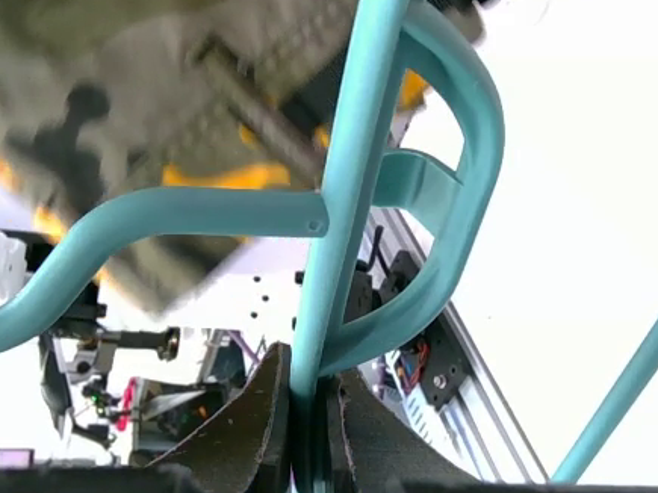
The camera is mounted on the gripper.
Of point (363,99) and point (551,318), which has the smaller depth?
point (363,99)

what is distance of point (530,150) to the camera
about 54.0 cm

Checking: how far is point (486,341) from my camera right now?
about 55.1 cm

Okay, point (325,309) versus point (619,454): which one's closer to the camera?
point (325,309)

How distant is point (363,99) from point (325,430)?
about 4.9 cm

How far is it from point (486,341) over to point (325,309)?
about 48.6 cm

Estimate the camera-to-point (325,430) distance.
about 8.9 cm

